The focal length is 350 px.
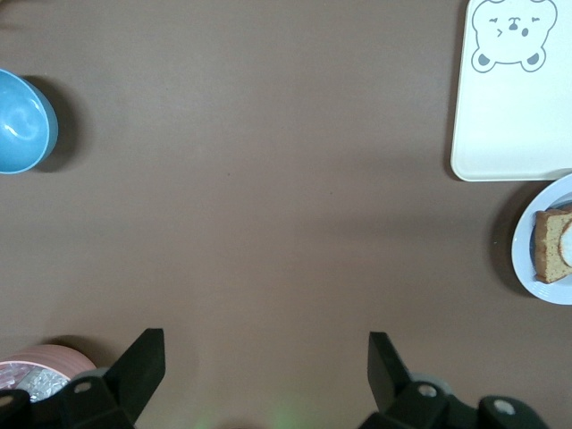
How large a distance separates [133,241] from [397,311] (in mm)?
443

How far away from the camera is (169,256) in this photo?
54.8cm

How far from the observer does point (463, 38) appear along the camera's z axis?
0.472 m

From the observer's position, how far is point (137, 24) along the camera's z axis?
0.463 meters

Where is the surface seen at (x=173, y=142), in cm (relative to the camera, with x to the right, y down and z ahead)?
(-16.7, -11.1, 50.3)

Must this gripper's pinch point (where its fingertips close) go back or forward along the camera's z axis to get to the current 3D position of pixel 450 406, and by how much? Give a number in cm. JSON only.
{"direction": "back", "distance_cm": 6.3}

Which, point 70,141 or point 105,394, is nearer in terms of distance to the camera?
point 105,394

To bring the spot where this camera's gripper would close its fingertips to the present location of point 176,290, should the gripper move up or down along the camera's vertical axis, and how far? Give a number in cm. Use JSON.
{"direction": "down", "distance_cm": 5.6}

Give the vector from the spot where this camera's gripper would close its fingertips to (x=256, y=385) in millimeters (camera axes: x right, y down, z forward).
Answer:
(-46, 234, 447)

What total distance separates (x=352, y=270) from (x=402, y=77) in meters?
0.297

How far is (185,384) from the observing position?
2.001ft

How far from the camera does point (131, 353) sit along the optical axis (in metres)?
0.129

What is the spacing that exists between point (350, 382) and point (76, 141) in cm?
59.2

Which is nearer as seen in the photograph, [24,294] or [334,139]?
[334,139]

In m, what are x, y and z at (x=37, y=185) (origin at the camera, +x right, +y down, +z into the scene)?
(-0.379, -0.050, 0.517)

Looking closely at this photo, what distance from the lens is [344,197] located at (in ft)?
1.732

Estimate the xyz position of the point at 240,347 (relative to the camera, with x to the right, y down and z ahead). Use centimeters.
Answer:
(-8.2, 22.0, 59.2)

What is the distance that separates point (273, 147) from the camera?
507 millimetres

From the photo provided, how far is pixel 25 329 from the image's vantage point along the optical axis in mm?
578

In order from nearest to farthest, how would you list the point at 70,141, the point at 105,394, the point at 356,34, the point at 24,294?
the point at 105,394
the point at 356,34
the point at 70,141
the point at 24,294

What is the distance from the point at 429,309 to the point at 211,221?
0.388m

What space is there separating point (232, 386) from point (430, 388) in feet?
1.882

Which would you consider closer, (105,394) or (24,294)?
(105,394)

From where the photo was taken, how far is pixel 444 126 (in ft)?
1.651

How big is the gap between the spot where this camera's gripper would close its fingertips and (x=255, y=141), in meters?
0.384

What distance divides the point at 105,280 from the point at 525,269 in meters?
0.663

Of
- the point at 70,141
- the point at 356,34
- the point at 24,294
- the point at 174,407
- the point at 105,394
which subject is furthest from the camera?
the point at 174,407
